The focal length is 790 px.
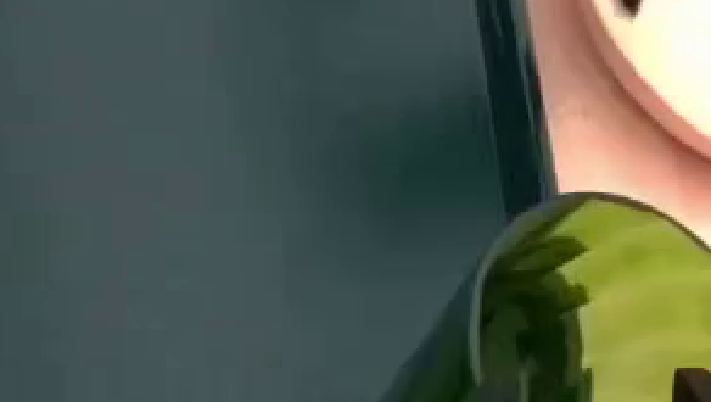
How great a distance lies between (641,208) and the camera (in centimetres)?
19.2

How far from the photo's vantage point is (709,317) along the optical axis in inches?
7.84

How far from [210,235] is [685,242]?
193 millimetres

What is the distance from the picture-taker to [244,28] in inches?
14.80

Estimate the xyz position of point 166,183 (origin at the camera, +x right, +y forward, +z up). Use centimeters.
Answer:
(-7.1, 33.1, 0.6)

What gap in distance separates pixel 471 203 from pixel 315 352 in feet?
0.35

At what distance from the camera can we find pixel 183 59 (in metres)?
0.36

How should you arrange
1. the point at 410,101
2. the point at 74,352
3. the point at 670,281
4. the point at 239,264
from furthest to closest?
the point at 410,101, the point at 239,264, the point at 74,352, the point at 670,281

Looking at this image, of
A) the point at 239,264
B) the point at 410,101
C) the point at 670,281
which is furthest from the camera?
the point at 410,101

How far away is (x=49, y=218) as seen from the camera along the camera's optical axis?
1.024 ft

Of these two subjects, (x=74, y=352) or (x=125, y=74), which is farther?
(x=125, y=74)

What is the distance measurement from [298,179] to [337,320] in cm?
6.4

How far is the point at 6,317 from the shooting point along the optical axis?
292mm

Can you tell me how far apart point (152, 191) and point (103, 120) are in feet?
0.11

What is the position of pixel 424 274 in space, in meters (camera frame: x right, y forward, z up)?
(0.031, 0.346, -0.032)

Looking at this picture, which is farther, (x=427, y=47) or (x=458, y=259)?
(x=427, y=47)

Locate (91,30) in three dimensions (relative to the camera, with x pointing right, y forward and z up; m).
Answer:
(-0.103, 0.352, 0.068)

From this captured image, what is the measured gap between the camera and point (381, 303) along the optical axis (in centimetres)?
33.4

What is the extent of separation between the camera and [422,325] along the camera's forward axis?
33.5 centimetres

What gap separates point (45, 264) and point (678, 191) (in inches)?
12.07

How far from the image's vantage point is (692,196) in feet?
1.37

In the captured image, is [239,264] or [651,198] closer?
[239,264]

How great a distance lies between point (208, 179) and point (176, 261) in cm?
3.8
